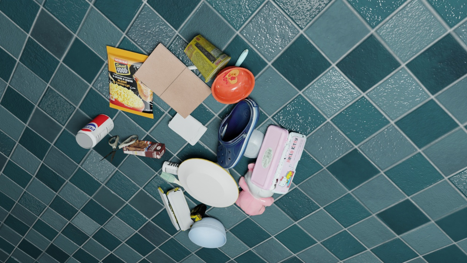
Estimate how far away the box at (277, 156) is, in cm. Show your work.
Edges: (286, 129), (262, 196)
Physical span parallel to the image plane ≈ 22.6 cm
Span in the image = √((286 − 262)² + (196 − 129)²) = 71 px
Focal length ≈ 330 px
Distance = focal length × physical span ÷ span in the image = 330 × 22.6 ÷ 71 = 105.0 cm
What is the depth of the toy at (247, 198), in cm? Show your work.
Edges: (250, 163), (254, 215)
Physical span parallel to the image plane ≈ 18.1 cm
Span in the image = √((254 − 250)² + (215 − 163)²) = 52 px
Distance = focal length × physical span ÷ span in the image = 330 × 18.1 ÷ 52 = 114.9 cm
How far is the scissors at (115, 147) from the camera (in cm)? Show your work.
Edges: (100, 160), (132, 135)
Physical span parallel to the image plane ≈ 14.5 cm
Span in the image = √((132 − 100)² + (160 − 135)²) = 41 px
Distance = focal length × physical span ÷ span in the image = 330 × 14.5 ÷ 41 = 116.7 cm
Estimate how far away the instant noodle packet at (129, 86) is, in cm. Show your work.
Edges: (106, 46), (153, 118)
Physical span parallel to the image plane ≈ 27.7 cm
Span in the image = √((153 − 106)² + (118 − 46)²) = 86 px
Distance = focal length × physical span ÷ span in the image = 330 × 27.7 ÷ 86 = 106.3 cm
